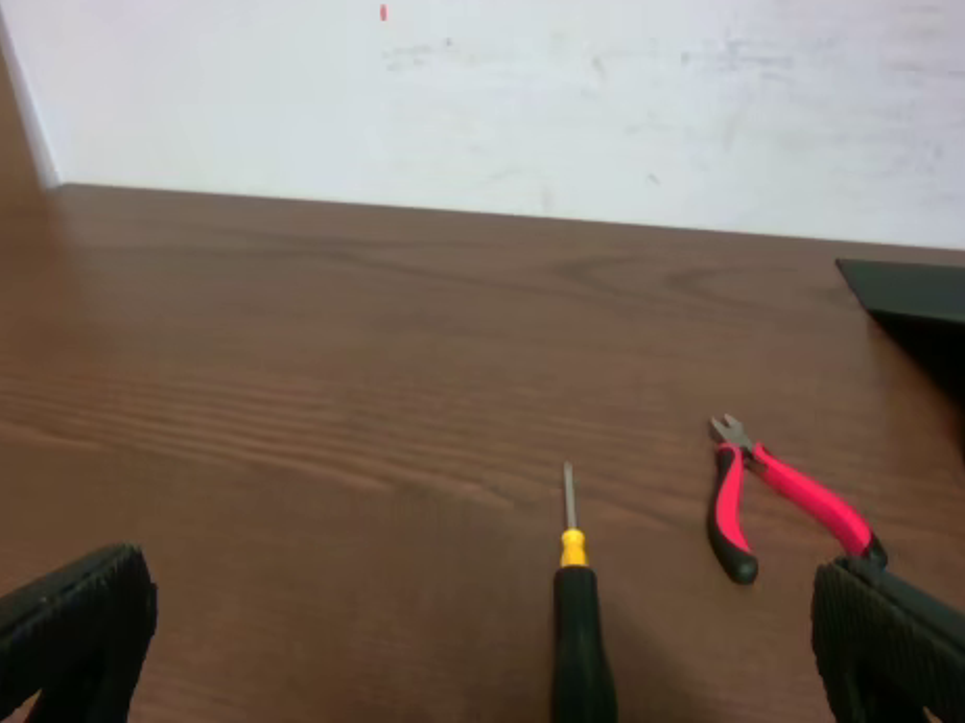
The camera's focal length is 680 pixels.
Which fits the blank to make this false, closer to or farther from: 'the pliers at (742, 454) is ___ the camera than the screwdriver at (585, 688)'? Answer: Closer to
If two balls were rolled at equal speed straight from the camera, one to the screwdriver at (585, 688) and one to the pliers at (742, 454), which object would be hit later, the screwdriver at (585, 688) or the pliers at (742, 454)? Answer: The pliers
If this photo were mirrored horizontally, which would appear on the left, the screwdriver at (585, 688) or the pliers at (742, 454)? Answer: The pliers
Which side of the pliers at (742, 454) would I tap, right or left as seen in the image, to move it farther from the screwdriver at (585, 688)? Answer: Left
